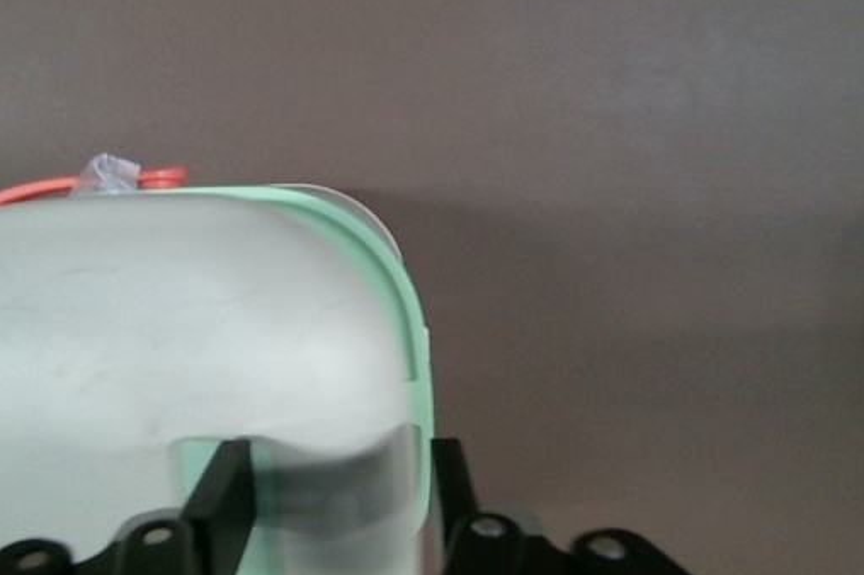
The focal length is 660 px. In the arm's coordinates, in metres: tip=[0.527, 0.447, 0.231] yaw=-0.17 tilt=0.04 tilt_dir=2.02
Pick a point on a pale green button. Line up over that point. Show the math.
Pale green button: at (262, 555)
Spot straight below the gripper: (345, 454)
Offset right in the picture ≈ -0.019 m
Offset up in the picture ≈ -0.020 m
Picture right, in the arm's axes = (cos(yaw), sin(yaw)) = (cos(-0.17), sin(-0.17)) = (0.986, -0.169)
Picture up, in the arm's axes = (-sin(yaw), cos(yaw)) = (0.169, 0.986)
Move = offset right × picture right + offset up × picture up = -0.019 × (0.986, -0.169) + (-0.020) × (0.169, 0.986) = (-0.022, -0.017) m
Goal = tip + move = (0.527, 0.447) + (-0.022, -0.017) = (0.505, 0.430) m
Length of the move = √((-0.022)² + (-0.017)²) = 0.028 m
Already lined up (within 0.02 m)? 0.028 ≥ 0.02, so no
